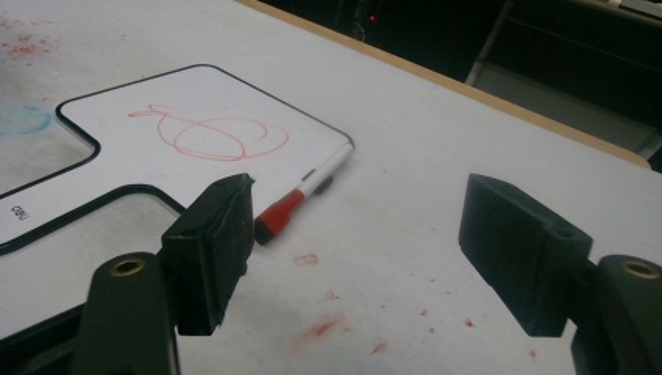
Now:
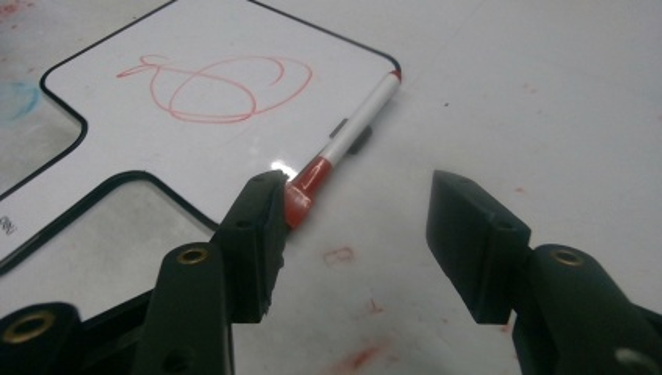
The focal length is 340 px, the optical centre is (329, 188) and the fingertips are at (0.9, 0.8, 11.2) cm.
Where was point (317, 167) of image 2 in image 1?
[295, 194]
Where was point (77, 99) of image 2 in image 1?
[91, 126]
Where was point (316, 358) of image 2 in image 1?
[288, 327]
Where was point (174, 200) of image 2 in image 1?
[175, 210]
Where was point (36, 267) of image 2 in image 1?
[44, 249]
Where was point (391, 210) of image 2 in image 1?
[346, 233]
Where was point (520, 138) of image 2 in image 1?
[434, 198]
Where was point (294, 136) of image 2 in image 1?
[274, 177]
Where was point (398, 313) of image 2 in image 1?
[350, 300]
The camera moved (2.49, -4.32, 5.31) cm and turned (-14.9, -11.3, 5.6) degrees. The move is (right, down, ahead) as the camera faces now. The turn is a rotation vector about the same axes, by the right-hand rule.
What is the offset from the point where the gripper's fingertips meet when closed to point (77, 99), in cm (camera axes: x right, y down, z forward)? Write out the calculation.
In image 1: (91, 126)
Lens distortion: small
Without the rotation = (91, 126) rotated by (14.9, 11.3, -5.6) degrees = (159, 61)
Disparity in x = 159 - 77 = 82 px
Pixels from centre = 159 - 329 = -170 px
Depth = (focal length * move right - pixels from centre * move ahead) / disparity = (340 * 2.49 - (-170) * 5.31) / 82 = (846.6 - (-902.7)) / 82 = 1749.3 / 82 = 21.3 cm
Right of the camera ≈ -16.0 cm
Down from the camera ≈ -5.7 cm
Offset = (right, down, depth) - fingertips = (-16.0, -5.7, 21.3) - (0.9, 0.8, 11.2) = (-16.9, -6.5, 10.1) cm
Between the fingers? no
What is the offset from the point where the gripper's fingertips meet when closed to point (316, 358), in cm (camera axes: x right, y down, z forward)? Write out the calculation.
In image 1: (288, 327)
Lens distortion: small
Without the rotation = (288, 327) rotated by (14.9, 11.3, -5.6) degrees = (365, 231)
Disparity in y = 231 - 358 = -127 px
Pixels from centre = 231 - 188 = 43 px
Depth = (focal length * move down - pixels from centre * move ahead) / disparity = (340 * (-4.32) - 43 * 5.31) / (-127) = (-1468.8 - 228.33) / (-127) = -1697.13 / (-127) = 13.4 cm
Right of the camera = (x - centre x) * depth / focal length = (316 - 329) * 13.4 / 340 = -0.5 cm
Down from the camera = (y - centre y) * depth / focal length = (358 - 188) * 13.4 / 340 = 6.7 cm
Offset = (right, down, depth) - fingertips = (-0.5, 6.7, 13.4) - (0.9, 0.8, 11.2) = (-1.4, 5.9, 2.2) cm
Between the fingers? no
